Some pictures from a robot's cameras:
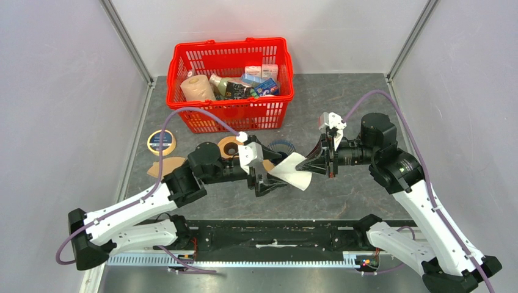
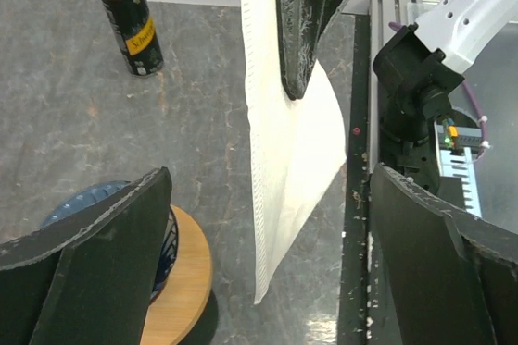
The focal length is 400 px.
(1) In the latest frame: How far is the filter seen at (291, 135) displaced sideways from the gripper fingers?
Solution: 0.8 centimeters to the right
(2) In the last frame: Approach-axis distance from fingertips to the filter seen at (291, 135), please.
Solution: 1.8 centimeters
